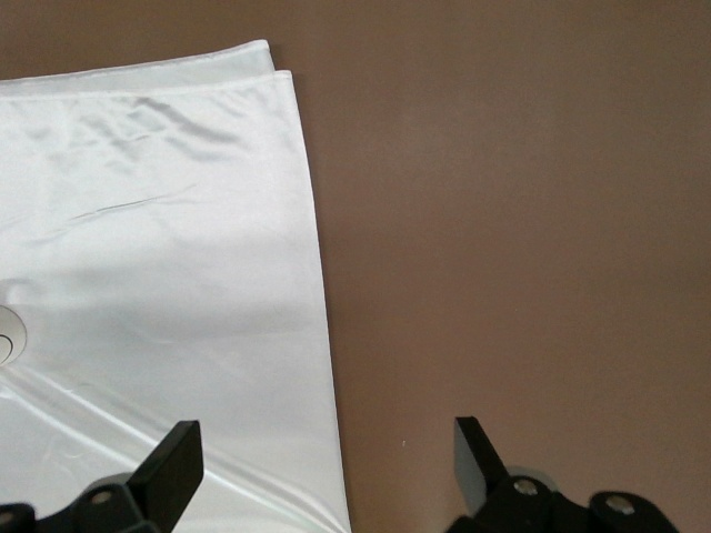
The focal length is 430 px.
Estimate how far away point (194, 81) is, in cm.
53.7
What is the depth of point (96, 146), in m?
0.552
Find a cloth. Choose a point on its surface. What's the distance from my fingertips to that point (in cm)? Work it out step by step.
Where the fingertips would meet: at (329, 424), depth ≈ 16.4 cm
Cloth: at (161, 280), depth ≈ 58.5 cm
Forward = object depth - fingertip depth = 58.5 - 16.4 = 42.1 cm
Right of the fingertips ≈ -25.7 cm
Down from the fingertips ≈ -4.3 cm
Total distance = √(forward² + right² + down²) = √(42.1² + (-25.7)² + (-4.3)²) = 49.5 cm
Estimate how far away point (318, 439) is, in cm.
62.9
